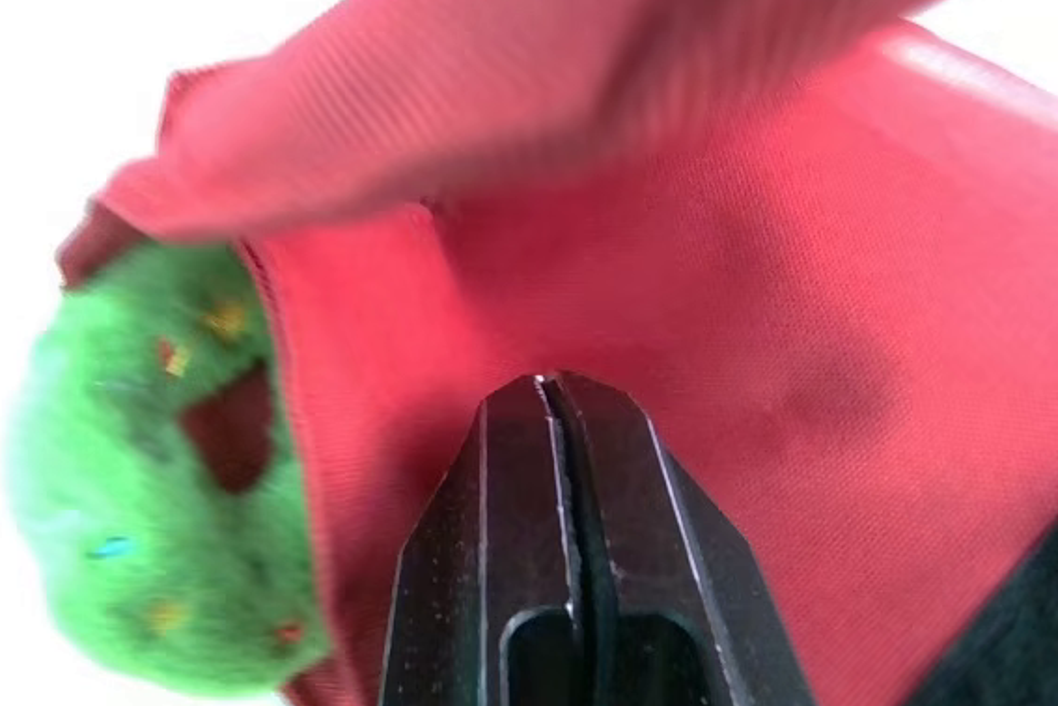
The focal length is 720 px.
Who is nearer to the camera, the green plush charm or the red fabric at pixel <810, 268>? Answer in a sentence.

Between the green plush charm and the red fabric at pixel <810, 268>, the lens is nearest to the green plush charm.

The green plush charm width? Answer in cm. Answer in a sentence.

The real-world width of the green plush charm is close to 3.4cm.

